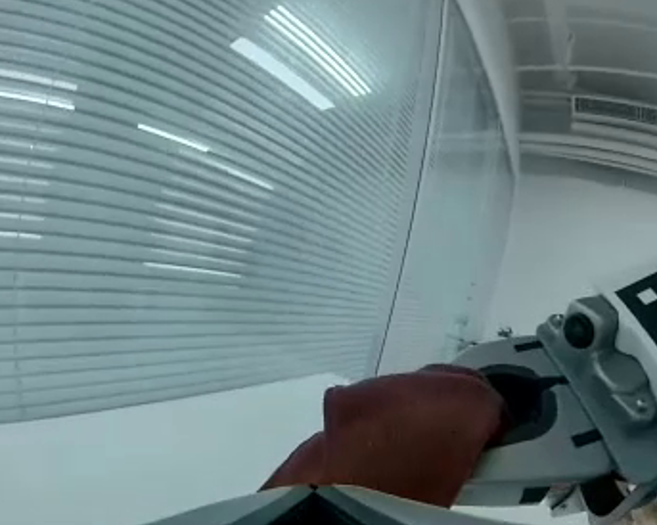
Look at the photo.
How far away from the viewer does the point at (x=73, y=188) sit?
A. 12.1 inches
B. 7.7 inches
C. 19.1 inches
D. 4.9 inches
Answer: A
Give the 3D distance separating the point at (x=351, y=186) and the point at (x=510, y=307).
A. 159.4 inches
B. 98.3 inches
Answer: B
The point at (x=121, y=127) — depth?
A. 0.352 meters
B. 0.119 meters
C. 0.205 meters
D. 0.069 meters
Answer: A
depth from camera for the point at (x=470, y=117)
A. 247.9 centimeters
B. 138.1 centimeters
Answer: B
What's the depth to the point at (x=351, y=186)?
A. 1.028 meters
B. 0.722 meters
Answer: B
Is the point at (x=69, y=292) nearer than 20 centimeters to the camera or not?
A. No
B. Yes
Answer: A
